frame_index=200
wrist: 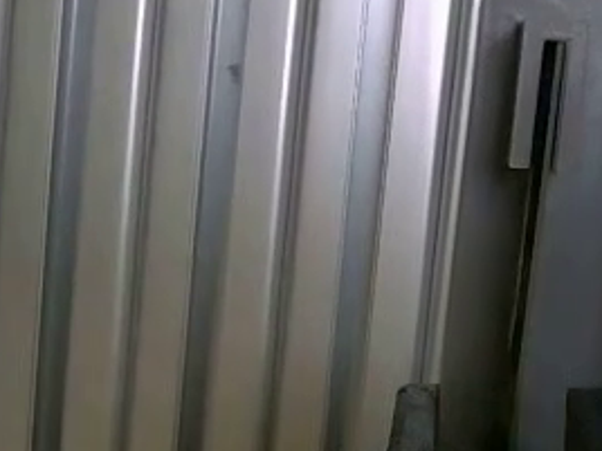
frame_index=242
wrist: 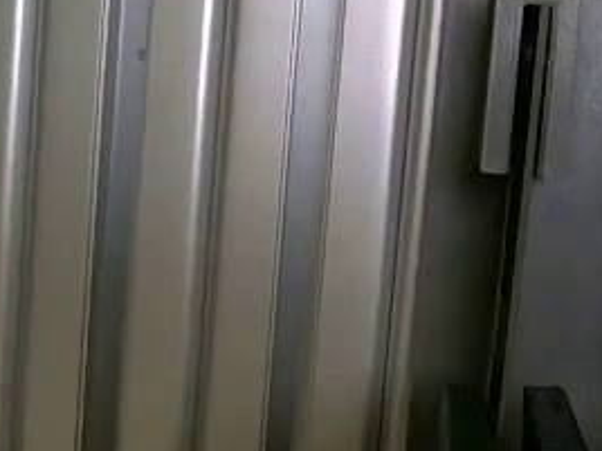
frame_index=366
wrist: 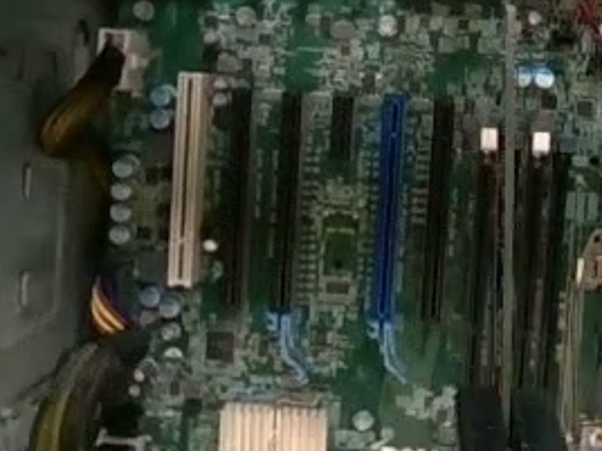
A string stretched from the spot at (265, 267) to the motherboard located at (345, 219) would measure 39 mm.
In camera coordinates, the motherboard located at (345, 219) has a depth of 367 mm.
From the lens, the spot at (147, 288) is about 379 mm away.
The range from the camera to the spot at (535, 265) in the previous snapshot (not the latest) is 175 mm.
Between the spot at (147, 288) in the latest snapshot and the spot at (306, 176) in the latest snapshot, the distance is 80 mm.
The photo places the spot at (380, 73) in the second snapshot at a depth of 183 mm.
